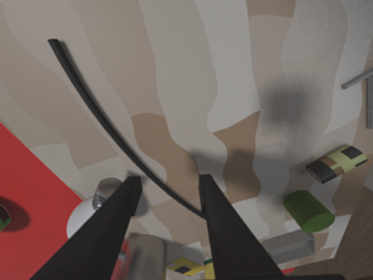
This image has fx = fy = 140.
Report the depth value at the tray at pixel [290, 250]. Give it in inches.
11.7 inches
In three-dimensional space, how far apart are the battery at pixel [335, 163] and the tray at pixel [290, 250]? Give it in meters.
0.252 meters
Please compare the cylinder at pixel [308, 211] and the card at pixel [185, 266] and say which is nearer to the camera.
The cylinder
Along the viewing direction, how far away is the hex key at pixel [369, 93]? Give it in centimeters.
14.4 centimeters
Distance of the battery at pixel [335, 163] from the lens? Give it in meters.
0.164 meters
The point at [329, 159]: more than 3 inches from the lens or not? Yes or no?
Yes
